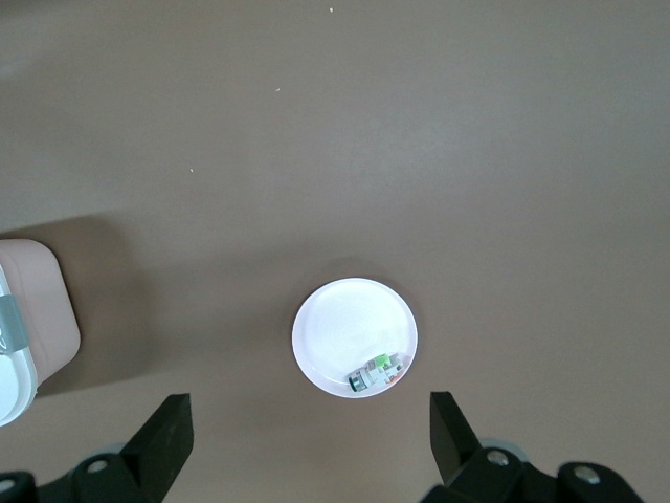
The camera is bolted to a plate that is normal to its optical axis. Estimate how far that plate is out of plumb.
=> about 82 degrees
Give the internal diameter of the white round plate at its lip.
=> about 17 cm
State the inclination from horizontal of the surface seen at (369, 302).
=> about 3 degrees
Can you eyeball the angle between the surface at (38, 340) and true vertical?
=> about 12 degrees
